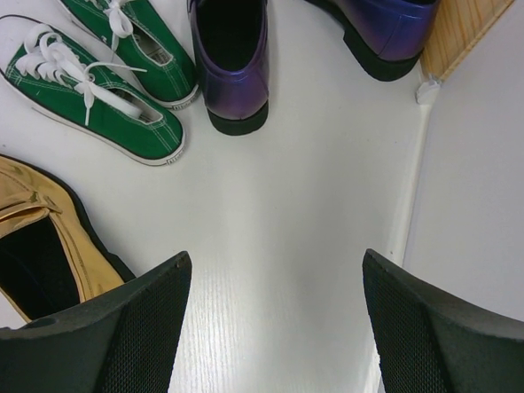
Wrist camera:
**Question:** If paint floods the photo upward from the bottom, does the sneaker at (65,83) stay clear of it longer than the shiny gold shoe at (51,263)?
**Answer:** Yes

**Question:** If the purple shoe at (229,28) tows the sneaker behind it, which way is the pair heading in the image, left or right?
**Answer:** Right

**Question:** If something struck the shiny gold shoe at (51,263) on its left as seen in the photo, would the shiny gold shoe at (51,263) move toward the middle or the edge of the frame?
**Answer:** The middle

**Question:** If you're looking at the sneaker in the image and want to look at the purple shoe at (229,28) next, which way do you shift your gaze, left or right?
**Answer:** Right

